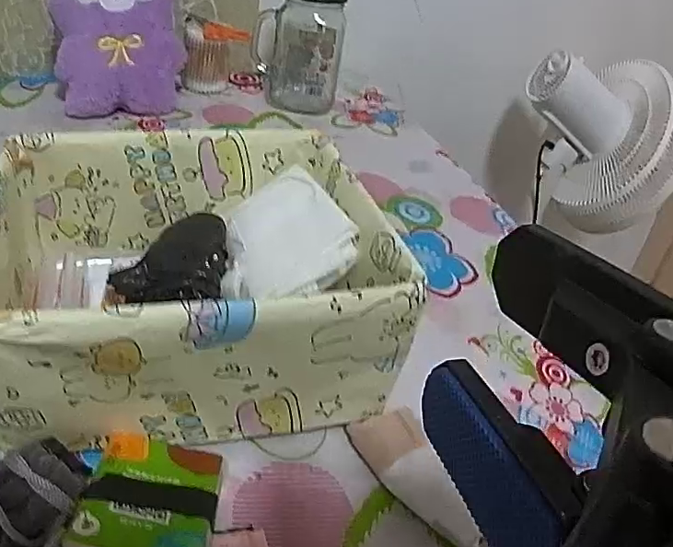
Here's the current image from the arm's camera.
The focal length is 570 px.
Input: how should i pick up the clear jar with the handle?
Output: hold the handle, keep it upright
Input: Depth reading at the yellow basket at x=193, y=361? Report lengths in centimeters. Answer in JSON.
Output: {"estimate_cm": 21.8}
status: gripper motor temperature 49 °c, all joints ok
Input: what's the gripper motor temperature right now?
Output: the gripper motor is at 49 °c.
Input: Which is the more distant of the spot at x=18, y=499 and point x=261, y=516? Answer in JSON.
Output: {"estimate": "point x=261, y=516"}
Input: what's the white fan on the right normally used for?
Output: blowing air to cool people
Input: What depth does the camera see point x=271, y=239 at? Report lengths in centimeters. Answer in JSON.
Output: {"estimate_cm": 29.3}
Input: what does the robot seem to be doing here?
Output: probably sorting items into a fabric box
